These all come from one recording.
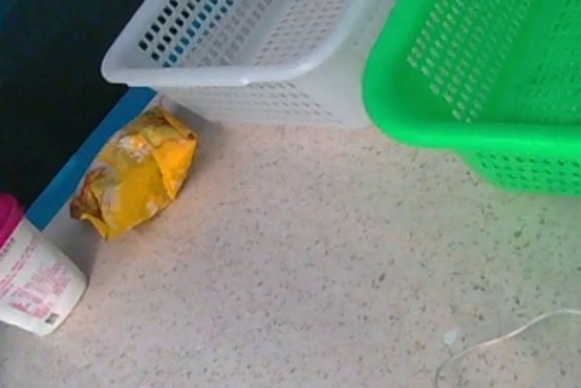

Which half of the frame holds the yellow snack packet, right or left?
left

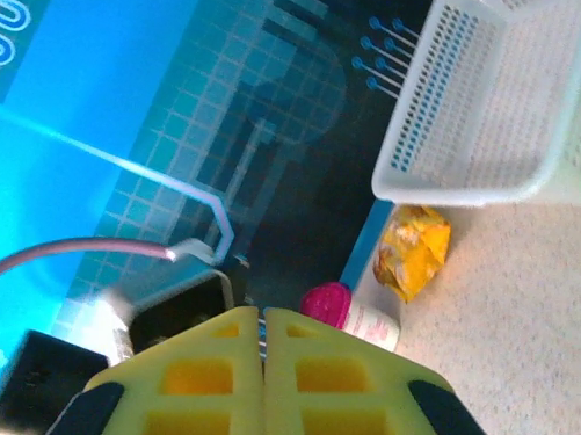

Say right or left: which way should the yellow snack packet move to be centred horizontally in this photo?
left

